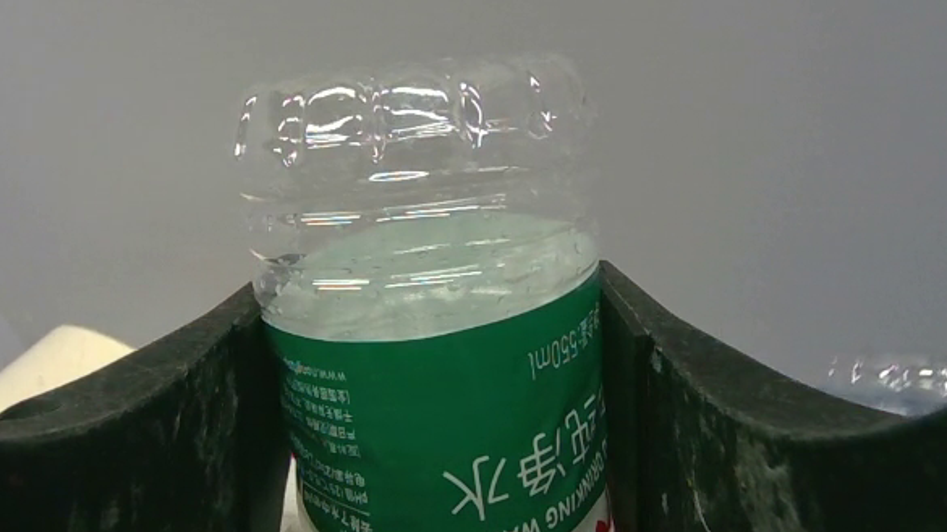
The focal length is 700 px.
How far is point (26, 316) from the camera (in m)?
0.765
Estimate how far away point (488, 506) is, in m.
0.096
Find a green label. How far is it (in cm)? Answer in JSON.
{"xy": [445, 424], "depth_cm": 9.4}
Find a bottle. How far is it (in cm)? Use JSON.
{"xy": [423, 327], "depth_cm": 9.4}
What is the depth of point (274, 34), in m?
0.450
